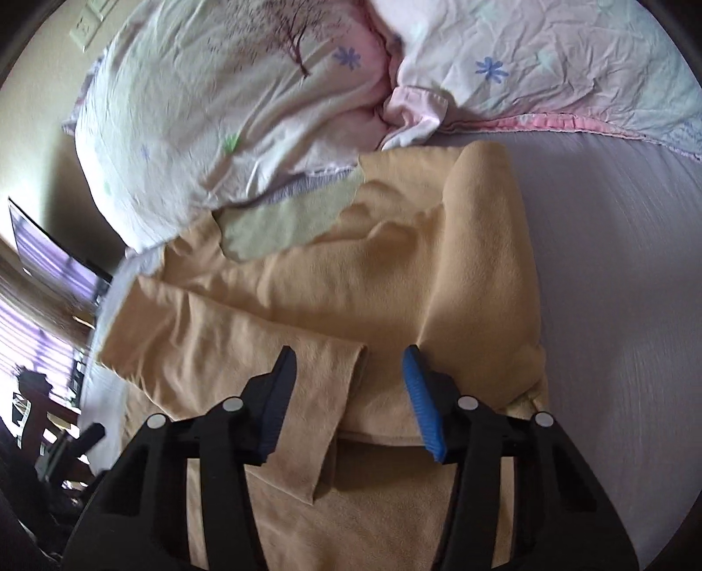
Find the depth of the spot at pixel column 467, row 320. (in centimetres) -> around 10.5 cm
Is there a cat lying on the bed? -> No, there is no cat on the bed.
The tan garment at pixel column 351, row 280 — depth? (in centimetres) -> around 16.6 cm
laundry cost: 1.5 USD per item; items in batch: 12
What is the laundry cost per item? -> The laundry cost is 1.5 USD per item.
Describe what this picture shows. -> Black gripper fingers, one with a blue inner side, are positioned over a partly folded tan garment on a bed with patterned pillows behind it.
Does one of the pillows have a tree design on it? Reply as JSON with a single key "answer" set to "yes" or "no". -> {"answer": "yes"}
